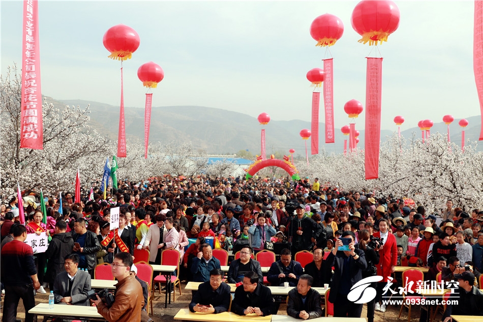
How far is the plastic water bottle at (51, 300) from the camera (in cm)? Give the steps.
Edges: (51, 290), (51, 309)
Real span ~ 25.6 cm
Span in pixels = 309 - 290 = 19 px
Focal length ~ 390 px
Depth = focal length * real span / span in pixels = 390 * 25.6 / 19 = 525.5 cm
